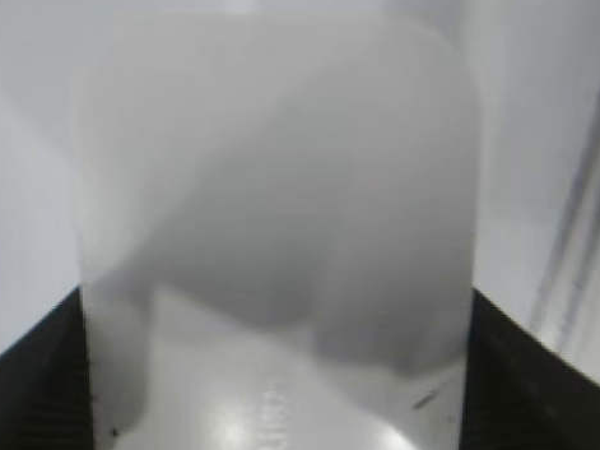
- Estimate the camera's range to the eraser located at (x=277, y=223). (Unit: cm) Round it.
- 10cm.
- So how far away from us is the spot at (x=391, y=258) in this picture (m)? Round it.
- 0.10m.
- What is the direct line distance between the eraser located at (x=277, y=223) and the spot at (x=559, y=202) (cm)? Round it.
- 16cm.
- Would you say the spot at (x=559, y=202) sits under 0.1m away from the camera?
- No.
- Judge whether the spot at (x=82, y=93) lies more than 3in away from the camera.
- Yes.
